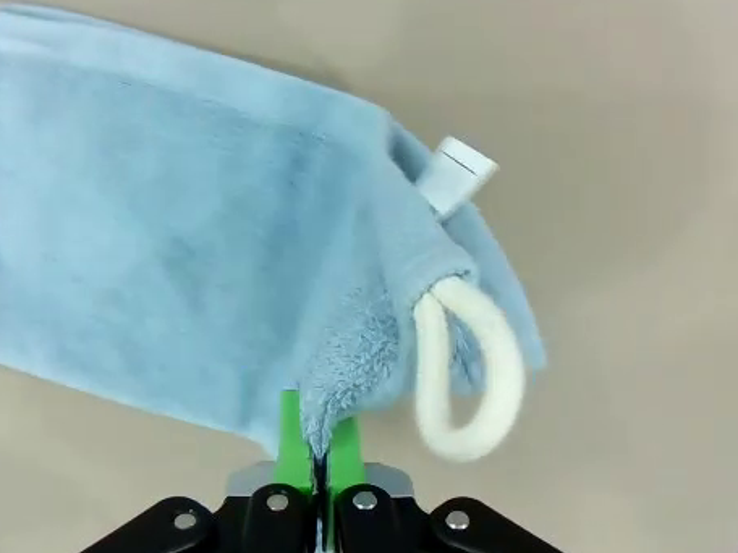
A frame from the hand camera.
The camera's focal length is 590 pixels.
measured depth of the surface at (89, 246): 10 inches.
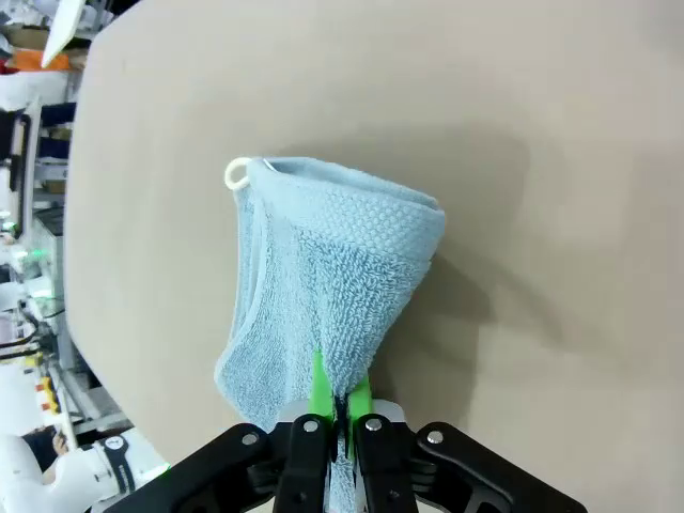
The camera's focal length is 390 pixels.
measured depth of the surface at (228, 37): 11 inches.
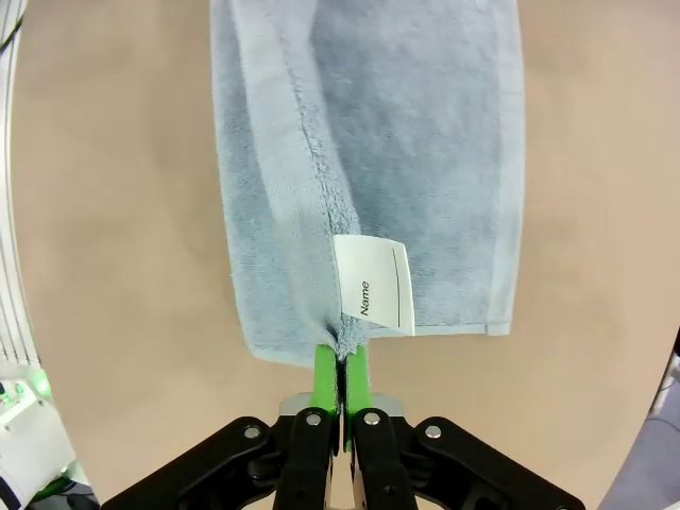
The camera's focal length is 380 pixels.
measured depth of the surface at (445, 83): 8 inches.
